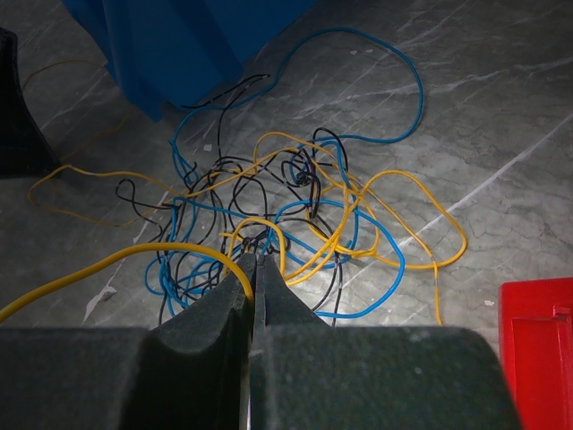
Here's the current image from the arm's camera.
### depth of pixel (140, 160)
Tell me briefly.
Pixel (140, 160) lies at roughly 11.8 inches from the camera.

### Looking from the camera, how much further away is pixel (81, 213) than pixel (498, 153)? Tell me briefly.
Depth-wise, pixel (81, 213) exceeds pixel (498, 153) by 3.3 inches.

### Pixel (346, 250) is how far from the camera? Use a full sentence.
In this image, the depth of pixel (346, 250) is roughly 8.8 inches.

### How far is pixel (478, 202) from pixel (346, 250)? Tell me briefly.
Going straight from pixel (478, 202) to pixel (346, 250) covers 3.0 inches.

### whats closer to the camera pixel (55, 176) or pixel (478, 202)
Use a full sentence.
When pixel (55, 176) and pixel (478, 202) are compared by distance to the camera, the closer is pixel (478, 202).

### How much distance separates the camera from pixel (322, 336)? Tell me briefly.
The camera is separated from pixel (322, 336) by 1.3 inches.

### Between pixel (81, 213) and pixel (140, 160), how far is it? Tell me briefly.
The distance of pixel (140, 160) from pixel (81, 213) is about 2.5 inches.

